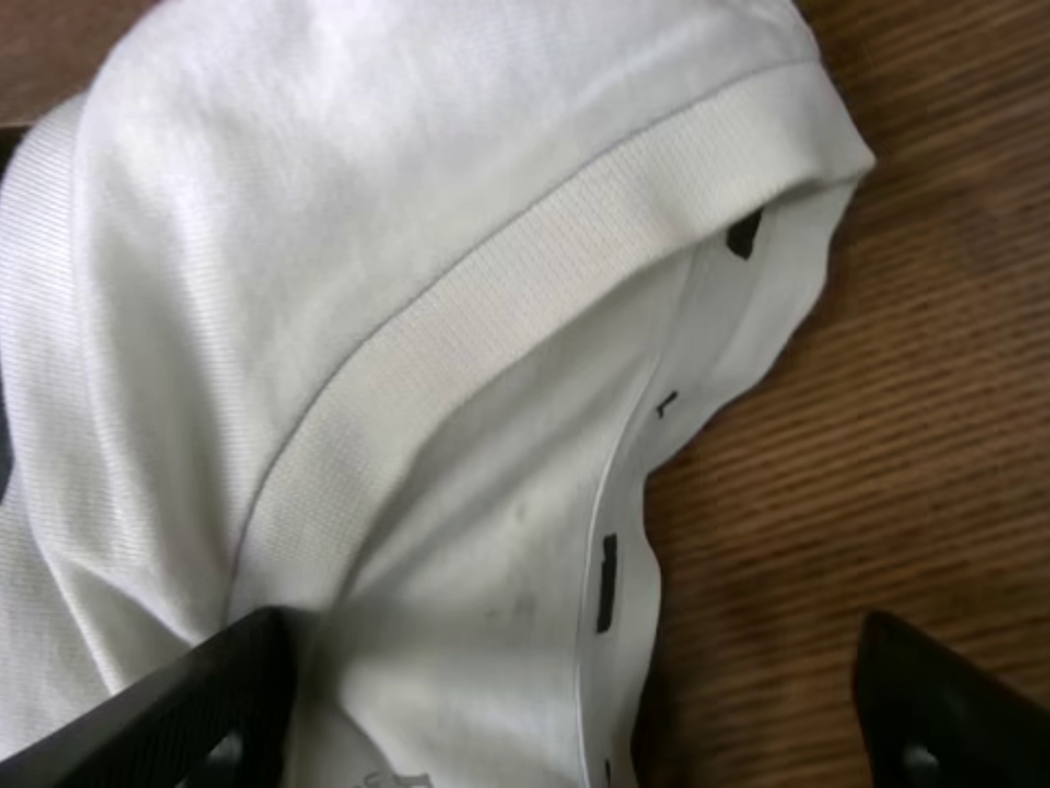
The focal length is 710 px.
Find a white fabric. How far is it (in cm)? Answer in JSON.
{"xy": [370, 281], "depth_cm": 9.3}
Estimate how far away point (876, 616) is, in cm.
9.2
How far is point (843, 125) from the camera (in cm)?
9.4
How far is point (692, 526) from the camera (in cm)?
11.7
